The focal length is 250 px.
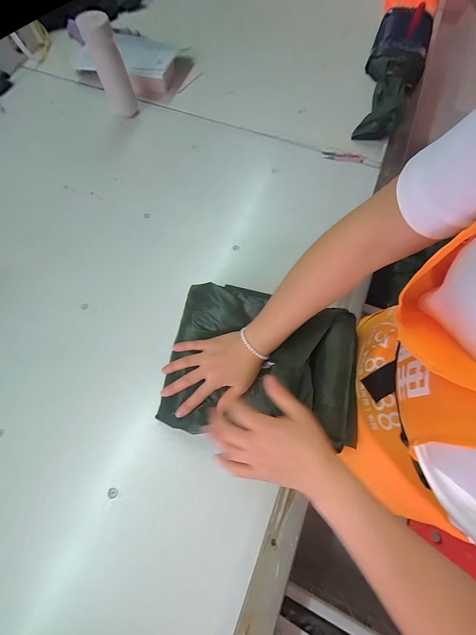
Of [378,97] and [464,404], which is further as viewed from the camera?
[378,97]

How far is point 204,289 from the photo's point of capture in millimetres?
415

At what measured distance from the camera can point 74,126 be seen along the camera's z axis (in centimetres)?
70.1

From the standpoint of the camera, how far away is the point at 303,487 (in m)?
0.256

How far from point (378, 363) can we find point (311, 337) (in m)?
0.093

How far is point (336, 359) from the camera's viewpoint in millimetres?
338

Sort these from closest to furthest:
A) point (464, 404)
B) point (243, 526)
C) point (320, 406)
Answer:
point (464, 404), point (320, 406), point (243, 526)

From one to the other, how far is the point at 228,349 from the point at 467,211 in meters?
0.301

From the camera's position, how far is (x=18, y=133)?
69.5 cm

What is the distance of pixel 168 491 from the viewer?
0.528m

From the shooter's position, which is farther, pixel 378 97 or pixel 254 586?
pixel 378 97

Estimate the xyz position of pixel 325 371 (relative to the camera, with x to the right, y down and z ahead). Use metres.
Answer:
(0.119, 0.075, 0.337)

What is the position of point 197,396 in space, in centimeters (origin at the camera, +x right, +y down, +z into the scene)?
(-5.9, 11.8, 37.1)

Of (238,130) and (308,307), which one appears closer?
(308,307)

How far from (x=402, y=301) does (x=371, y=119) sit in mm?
693

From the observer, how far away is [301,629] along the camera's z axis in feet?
2.036

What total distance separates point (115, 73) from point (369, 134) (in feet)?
2.081

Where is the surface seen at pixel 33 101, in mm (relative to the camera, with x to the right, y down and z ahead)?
(-537, -566, 664)

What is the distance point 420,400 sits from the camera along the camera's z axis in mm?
226

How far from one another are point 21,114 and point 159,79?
15.00 inches

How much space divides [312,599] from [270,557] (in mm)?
523

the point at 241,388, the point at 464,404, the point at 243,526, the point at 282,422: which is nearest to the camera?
the point at 464,404

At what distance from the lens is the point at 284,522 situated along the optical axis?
370 millimetres
